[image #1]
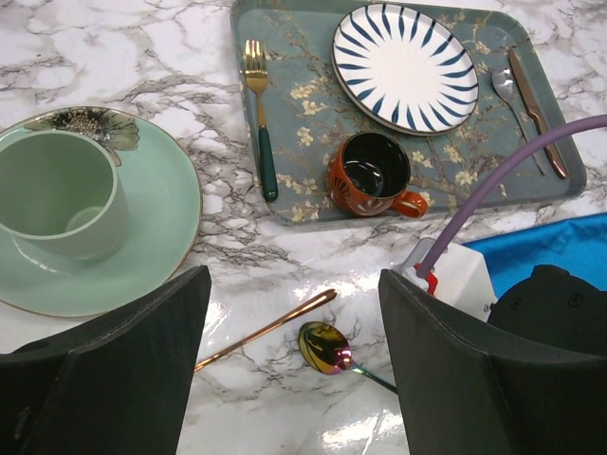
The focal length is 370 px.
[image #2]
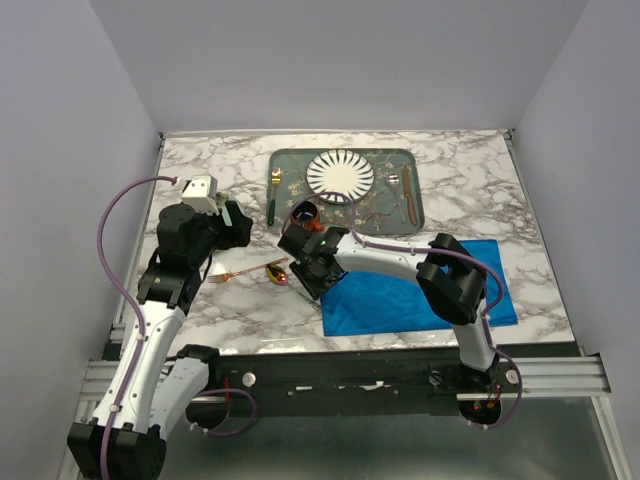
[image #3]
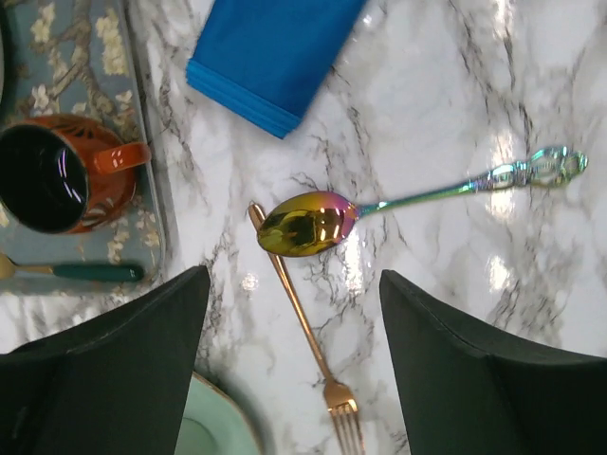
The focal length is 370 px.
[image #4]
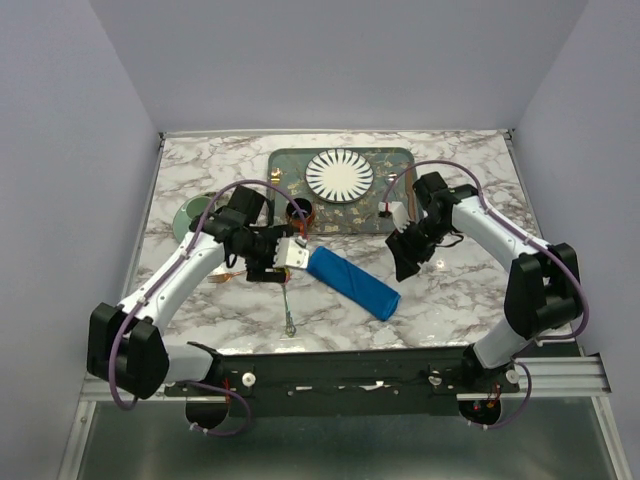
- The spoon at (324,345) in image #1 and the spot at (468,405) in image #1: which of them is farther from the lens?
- the spoon at (324,345) in image #1
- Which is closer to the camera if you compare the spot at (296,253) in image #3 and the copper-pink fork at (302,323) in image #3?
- the spot at (296,253) in image #3
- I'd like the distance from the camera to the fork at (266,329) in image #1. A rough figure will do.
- about 0.35 meters
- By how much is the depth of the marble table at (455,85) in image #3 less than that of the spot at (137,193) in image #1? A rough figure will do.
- 0.13 meters
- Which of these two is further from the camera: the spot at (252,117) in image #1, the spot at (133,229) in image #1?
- the spot at (252,117) in image #1
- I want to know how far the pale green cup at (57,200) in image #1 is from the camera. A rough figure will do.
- about 0.30 meters
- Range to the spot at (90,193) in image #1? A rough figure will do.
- about 0.32 meters
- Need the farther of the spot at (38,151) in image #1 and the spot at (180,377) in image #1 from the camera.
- the spot at (38,151) in image #1
